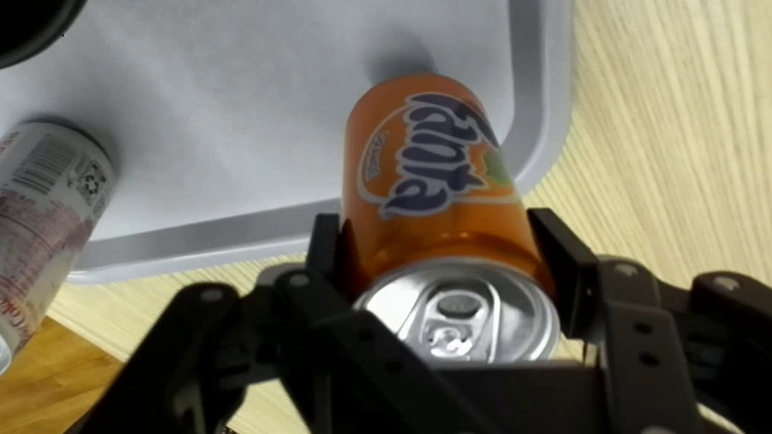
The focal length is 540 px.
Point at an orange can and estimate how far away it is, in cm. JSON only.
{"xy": [449, 276], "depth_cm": 13.1}
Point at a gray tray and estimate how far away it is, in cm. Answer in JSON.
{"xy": [249, 19], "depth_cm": 22.5}
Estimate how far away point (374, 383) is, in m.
0.08
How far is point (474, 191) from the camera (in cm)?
14.3
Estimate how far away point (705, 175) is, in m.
0.27
